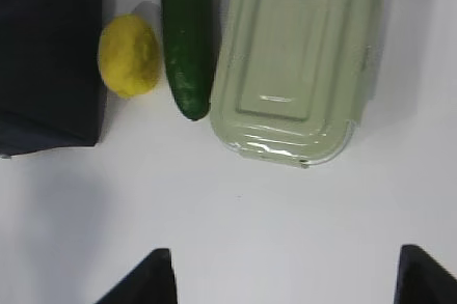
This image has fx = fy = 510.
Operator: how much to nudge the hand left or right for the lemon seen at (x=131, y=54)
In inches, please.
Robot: Left by 4.5 inches.
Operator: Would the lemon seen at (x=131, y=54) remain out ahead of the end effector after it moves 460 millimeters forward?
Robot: Nope.
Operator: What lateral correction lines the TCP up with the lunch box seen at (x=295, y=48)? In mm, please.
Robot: Right by 13 millimeters.
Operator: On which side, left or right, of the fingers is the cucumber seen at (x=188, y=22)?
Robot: Left.
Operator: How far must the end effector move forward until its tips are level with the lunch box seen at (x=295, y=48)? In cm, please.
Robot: About 23.7 centimeters.
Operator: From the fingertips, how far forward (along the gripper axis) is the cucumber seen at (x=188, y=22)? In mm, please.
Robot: About 310 millimeters.
